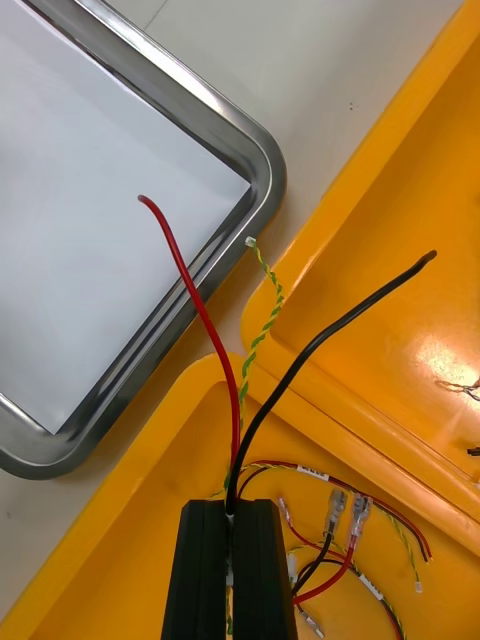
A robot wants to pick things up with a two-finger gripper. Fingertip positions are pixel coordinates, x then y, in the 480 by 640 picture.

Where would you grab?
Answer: [[165, 288], [208, 269]]

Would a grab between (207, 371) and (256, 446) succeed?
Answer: No

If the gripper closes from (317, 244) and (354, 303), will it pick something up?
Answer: No

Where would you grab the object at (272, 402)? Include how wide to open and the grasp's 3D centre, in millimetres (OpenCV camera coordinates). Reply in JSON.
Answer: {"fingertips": [[333, 288], [361, 334]], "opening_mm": 28, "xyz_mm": [61, -4, 208]}

